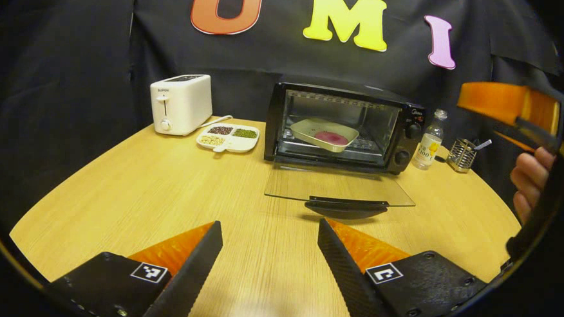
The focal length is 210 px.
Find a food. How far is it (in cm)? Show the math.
Position in the image: (326, 135)
Edges: (316, 133), (347, 143)
Size in pixels = sqrt((347 - 316)^2 + (143 - 133)^2) = 33 px
Real size: about 7.9 cm
Distance from the camera = focal length * real size / size in pixels = 210 * 7.9 / 33 = 50.3 cm
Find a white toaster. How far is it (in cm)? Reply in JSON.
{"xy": [180, 94], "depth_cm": 49.2}
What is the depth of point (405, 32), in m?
0.622
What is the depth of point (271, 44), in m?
0.692
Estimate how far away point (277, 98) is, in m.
0.415
